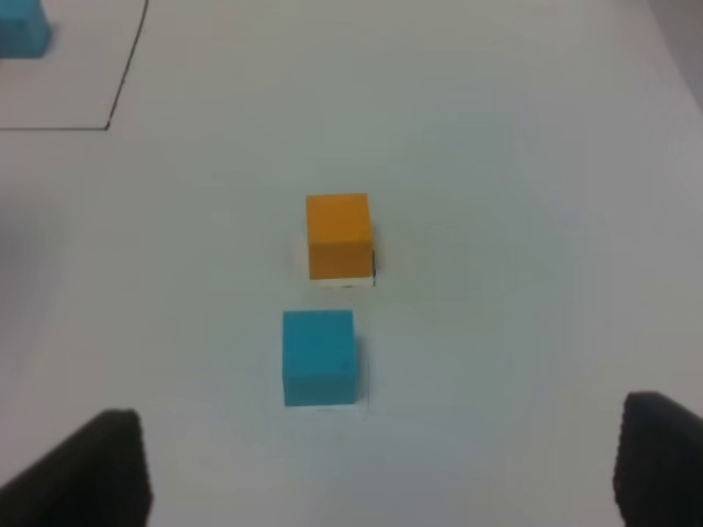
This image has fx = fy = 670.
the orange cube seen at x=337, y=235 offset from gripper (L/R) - 0.4 cm to the left
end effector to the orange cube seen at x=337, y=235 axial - 28.9 cm
